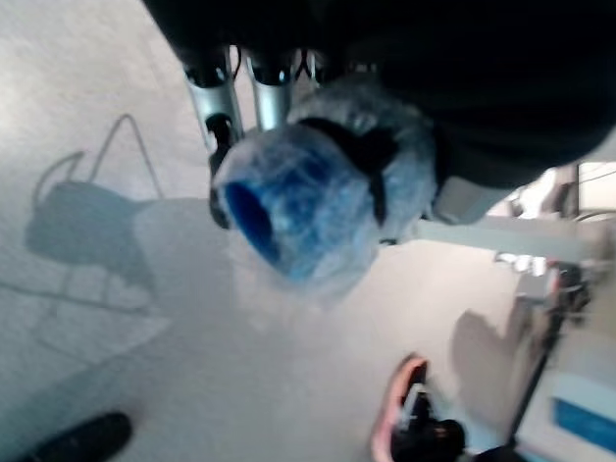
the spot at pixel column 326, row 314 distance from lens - 0.657 meters
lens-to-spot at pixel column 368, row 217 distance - 0.079 meters
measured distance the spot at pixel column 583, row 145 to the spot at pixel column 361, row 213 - 0.048 meters
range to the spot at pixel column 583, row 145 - 0.063 meters
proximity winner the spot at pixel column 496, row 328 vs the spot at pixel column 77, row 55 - the spot at pixel column 77, row 55
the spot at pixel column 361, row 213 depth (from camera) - 0.078 meters
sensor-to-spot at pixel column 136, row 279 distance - 0.444 meters
